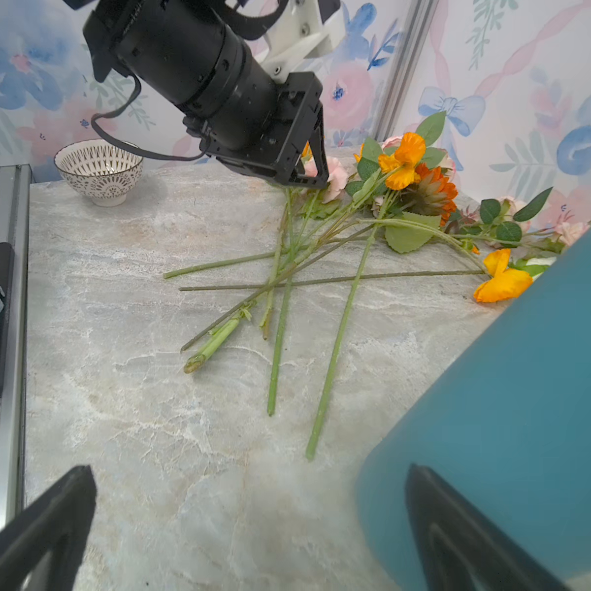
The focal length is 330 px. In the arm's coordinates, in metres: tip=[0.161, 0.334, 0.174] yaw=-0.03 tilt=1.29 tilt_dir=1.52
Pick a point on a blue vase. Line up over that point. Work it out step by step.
Blue vase: at (582, 421)
Spot straight below the gripper: (222, 589)
Offset right in the picture ≈ 0.106 m
Offset up in the picture ≈ 0.015 m
Picture right, in the arm's axes = (cos(yaw), sin(yaw)) = (cos(-0.03), sin(-0.03)) = (1.000, -0.030)
Picture up, in the arm's axes = (-sin(yaw), cos(yaw)) = (0.030, 1.000)
Move = offset right * picture right + offset up * picture up = 0.106 * (1.000, -0.030) + 0.015 * (0.030, 1.000) = (0.106, 0.012) m
Target = tip + move = (0.161, 0.334) + (0.106, 0.012) = (0.267, 0.346) m
Distance to move = sqrt(0.106^2 + 0.012^2) = 0.107 m
Lined up already (within 0.02 m)? 0.107 >= 0.02, so no
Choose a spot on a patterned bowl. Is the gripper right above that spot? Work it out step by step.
Patterned bowl: at (90, 177)
Spot straight below the gripper: (222, 589)
Offset right in the picture ≈ -0.186 m
Offset up in the picture ≈ 0.361 m
Picture right, in the arm's axes = (cos(yaw), sin(yaw)) = (cos(-0.03), sin(-0.03)) = (1.000, -0.030)
Picture up, in the arm's axes = (-sin(yaw), cos(yaw)) = (0.030, 1.000)
Move = offset right * picture right + offset up * picture up = -0.186 * (1.000, -0.030) + 0.361 * (0.030, 1.000) = (-0.175, 0.367) m
Target = tip + move = (0.161, 0.334) + (-0.175, 0.367) = (-0.014, 0.701) m
Distance to move = sqrt((-0.175)^2 + 0.367^2) = 0.407 m
Lined up (within 0.02 m)? 0.407 >= 0.02, so no
